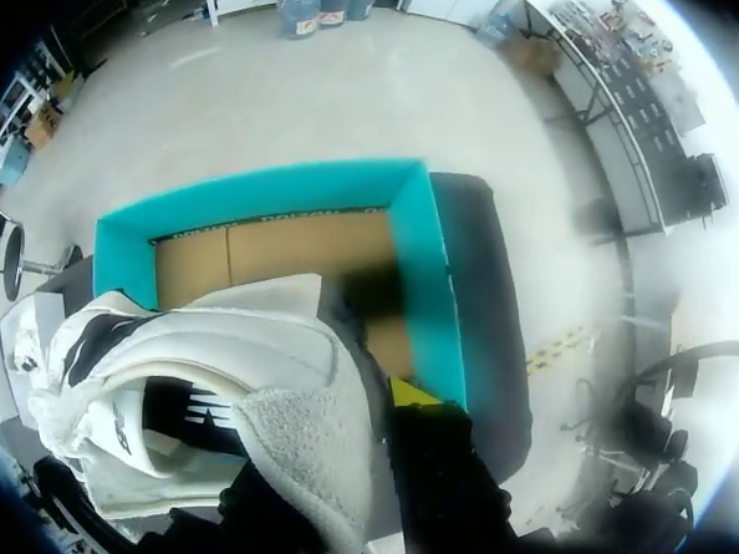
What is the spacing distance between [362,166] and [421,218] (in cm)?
9.0

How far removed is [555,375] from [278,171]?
1.888 metres

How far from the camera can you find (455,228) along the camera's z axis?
0.430 m

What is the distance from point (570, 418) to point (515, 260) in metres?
1.370

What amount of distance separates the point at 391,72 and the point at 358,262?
1.603 m

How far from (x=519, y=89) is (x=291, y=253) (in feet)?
7.943

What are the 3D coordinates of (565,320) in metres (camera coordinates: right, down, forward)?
(1.312, 0.287, 1.386)

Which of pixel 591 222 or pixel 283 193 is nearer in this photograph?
pixel 283 193

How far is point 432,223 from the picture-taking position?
269 millimetres

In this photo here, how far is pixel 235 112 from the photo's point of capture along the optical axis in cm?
111.9

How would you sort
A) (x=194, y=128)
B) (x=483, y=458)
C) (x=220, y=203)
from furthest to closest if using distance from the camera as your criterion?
(x=194, y=128), (x=483, y=458), (x=220, y=203)

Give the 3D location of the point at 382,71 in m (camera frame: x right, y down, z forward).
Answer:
(0.083, -1.319, 1.310)

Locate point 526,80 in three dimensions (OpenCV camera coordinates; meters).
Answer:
(1.471, -1.851, 1.607)

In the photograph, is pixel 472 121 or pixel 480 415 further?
pixel 472 121

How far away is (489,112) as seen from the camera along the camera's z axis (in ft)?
4.678

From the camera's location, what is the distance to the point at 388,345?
38.5 cm

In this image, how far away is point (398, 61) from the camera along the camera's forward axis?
4.414 ft

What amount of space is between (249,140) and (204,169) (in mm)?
277

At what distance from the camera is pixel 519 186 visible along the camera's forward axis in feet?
4.574

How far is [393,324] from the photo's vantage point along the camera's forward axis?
39.1cm

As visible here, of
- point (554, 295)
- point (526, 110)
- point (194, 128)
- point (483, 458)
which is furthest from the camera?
point (526, 110)

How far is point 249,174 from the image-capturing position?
226mm

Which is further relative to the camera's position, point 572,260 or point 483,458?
point 572,260
